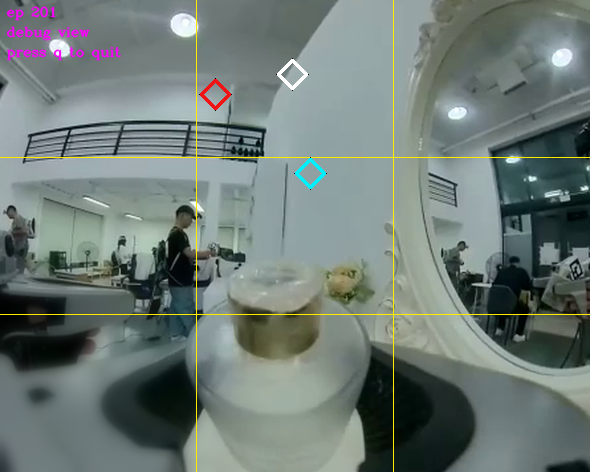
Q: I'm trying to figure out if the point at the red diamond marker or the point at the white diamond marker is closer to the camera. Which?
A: point at the white diamond marker
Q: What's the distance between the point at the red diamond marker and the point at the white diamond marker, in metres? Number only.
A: 3.06
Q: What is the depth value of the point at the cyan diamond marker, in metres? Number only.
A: 1.13
